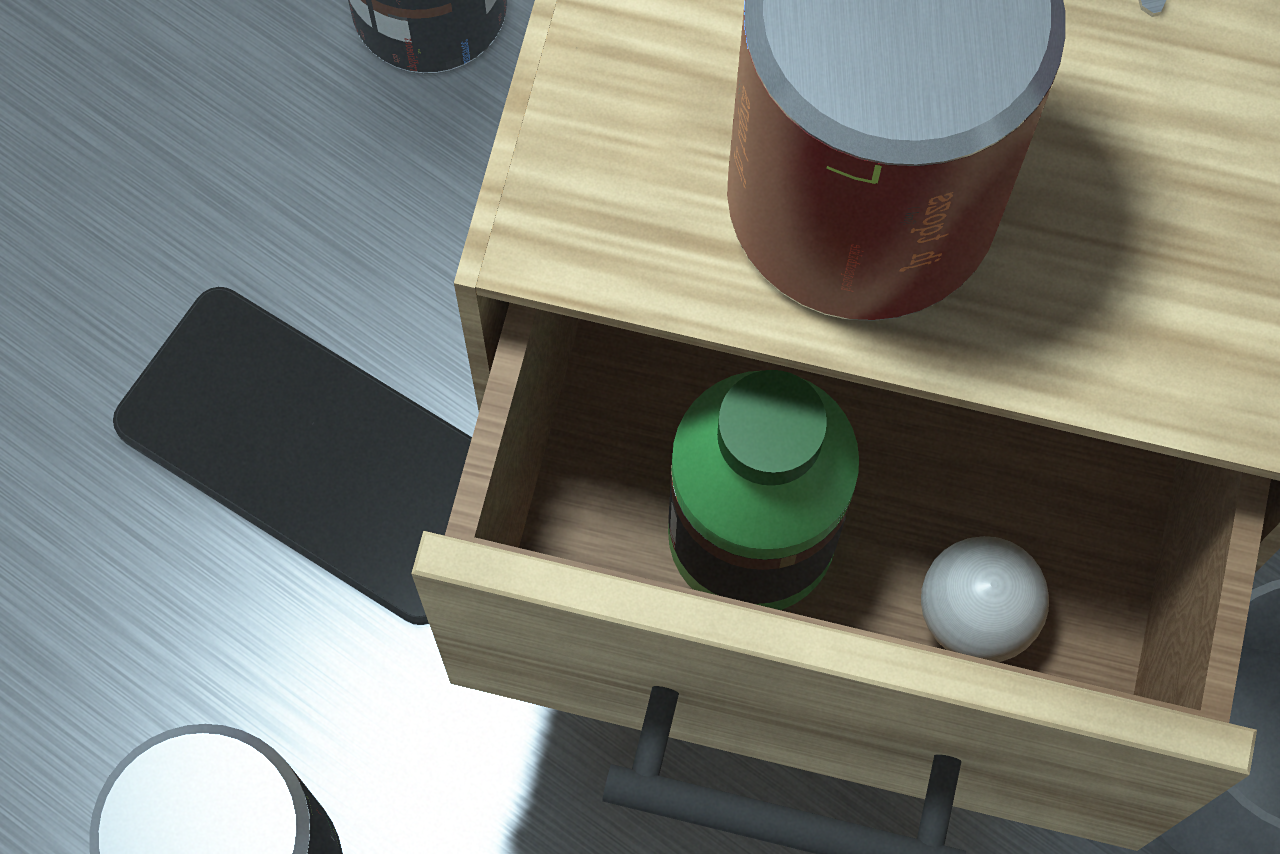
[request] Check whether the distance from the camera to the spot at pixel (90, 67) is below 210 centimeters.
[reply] yes
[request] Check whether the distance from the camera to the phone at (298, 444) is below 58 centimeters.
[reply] no
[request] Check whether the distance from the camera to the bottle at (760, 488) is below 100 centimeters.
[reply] yes
